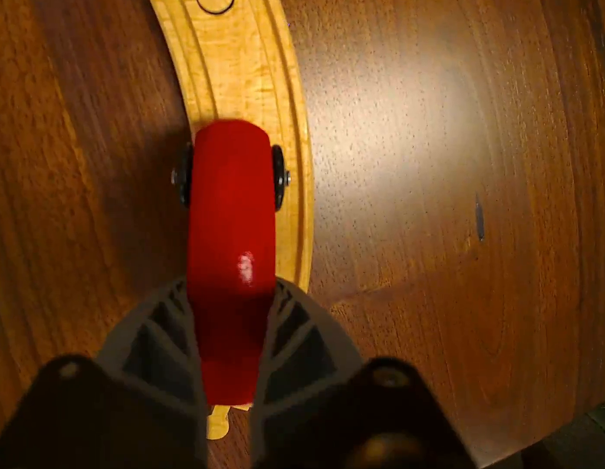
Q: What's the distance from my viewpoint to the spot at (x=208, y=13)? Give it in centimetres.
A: Close to 12.4 cm.
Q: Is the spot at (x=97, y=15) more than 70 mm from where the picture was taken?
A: Yes.
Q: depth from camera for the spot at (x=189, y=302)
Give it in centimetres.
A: Looks like 10.8 cm.
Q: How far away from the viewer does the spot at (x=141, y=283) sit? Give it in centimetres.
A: Around 15.4 cm.
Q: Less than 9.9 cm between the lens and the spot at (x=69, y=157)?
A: No.
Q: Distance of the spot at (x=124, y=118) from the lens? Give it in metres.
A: Estimated at 0.137 m.
